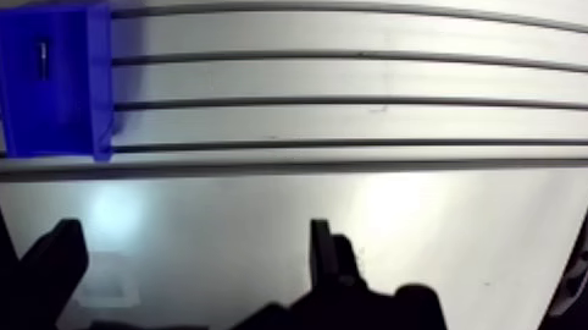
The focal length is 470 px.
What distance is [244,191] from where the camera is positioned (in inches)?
20.68

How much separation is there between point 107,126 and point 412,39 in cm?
33.0

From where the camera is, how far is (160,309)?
60.1 centimetres

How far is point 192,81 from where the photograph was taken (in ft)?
1.542

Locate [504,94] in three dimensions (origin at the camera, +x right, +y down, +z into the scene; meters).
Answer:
(0.245, -0.082, 0.502)

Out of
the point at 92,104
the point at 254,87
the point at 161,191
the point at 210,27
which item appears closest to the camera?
the point at 92,104

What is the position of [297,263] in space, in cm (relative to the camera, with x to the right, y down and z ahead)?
(0.4, 12.3, 58.1)

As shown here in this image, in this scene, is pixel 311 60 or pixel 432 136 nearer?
pixel 311 60

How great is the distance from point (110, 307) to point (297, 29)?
43.9 centimetres

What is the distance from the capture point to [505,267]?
0.619 meters

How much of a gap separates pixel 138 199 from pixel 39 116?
0.149 m

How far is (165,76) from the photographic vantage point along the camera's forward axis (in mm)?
465

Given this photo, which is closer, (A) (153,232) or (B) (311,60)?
(B) (311,60)

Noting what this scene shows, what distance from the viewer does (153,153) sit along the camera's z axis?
50.4 centimetres

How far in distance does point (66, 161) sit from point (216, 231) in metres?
0.198

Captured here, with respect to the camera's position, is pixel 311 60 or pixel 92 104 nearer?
pixel 92 104

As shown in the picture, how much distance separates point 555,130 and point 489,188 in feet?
0.386

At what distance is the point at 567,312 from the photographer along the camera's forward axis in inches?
86.08

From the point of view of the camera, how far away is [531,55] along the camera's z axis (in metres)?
0.481

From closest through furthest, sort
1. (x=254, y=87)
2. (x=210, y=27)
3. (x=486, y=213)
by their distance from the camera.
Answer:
(x=210, y=27), (x=254, y=87), (x=486, y=213)

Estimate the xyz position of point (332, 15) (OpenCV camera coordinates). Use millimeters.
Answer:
(39, -149, 450)

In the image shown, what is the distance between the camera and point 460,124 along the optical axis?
517mm

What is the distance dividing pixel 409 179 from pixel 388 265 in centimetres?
13.4
